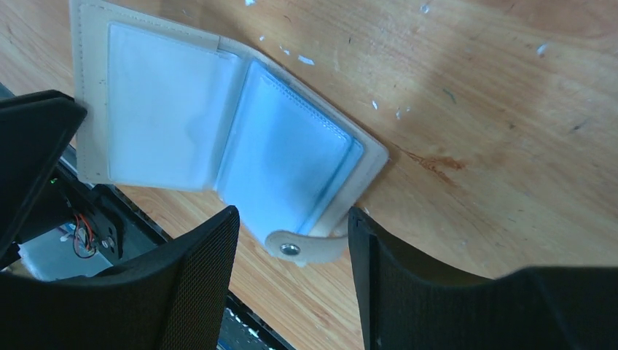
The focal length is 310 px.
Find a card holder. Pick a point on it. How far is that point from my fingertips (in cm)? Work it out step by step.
Where the fingertips would meet: at (293, 214), depth ≈ 14.9 cm
Card holder: at (219, 131), depth ≈ 17.9 cm
Ahead = object depth - fingertip depth = 17.9 - 14.9 = 3.0 cm
Right of the fingertips ≈ -4.3 cm
Down from the fingertips ≈ -4.3 cm
Total distance = √(ahead² + right² + down²) = √(3.0² + (-4.3)² + (-4.3)²) = 6.8 cm
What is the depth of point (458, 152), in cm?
12.5
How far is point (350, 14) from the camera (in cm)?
12.6
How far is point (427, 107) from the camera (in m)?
0.12
